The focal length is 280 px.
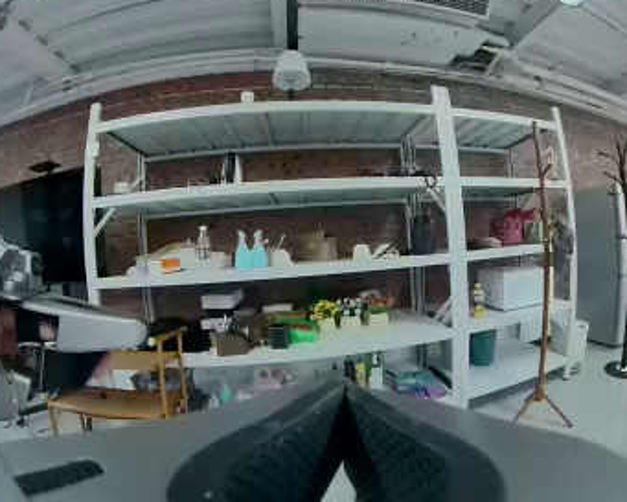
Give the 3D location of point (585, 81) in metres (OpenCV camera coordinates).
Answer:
(2.900, -1.887, 1.905)

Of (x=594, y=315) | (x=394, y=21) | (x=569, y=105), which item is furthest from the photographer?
(x=569, y=105)

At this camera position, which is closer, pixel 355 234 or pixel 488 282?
pixel 488 282

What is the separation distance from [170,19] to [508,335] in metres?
3.781

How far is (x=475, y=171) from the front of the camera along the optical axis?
6.648ft

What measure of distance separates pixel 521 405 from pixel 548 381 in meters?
0.410

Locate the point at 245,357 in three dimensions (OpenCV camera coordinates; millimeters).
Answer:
(-343, 526, 1331)

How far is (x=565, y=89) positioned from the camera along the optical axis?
1.821 m

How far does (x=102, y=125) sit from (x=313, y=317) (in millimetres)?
1631

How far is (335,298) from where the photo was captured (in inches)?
78.78

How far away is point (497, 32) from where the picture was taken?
1.705m

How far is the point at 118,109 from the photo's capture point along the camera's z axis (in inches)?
75.58

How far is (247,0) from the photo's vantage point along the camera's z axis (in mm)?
1590

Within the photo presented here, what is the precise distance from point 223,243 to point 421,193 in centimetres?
148.0

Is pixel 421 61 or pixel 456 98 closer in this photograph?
pixel 421 61

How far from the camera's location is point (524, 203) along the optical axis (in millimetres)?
1908

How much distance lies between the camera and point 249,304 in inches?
77.75

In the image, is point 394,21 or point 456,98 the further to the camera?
point 456,98

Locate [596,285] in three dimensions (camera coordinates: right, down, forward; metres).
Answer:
(2.517, 0.322, 1.747)

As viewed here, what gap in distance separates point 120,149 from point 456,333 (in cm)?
267.8

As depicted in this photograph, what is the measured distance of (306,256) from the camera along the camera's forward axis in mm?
1789

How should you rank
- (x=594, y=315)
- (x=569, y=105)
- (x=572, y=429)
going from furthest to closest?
(x=569, y=105) > (x=594, y=315) > (x=572, y=429)

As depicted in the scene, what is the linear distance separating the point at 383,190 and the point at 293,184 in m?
0.500
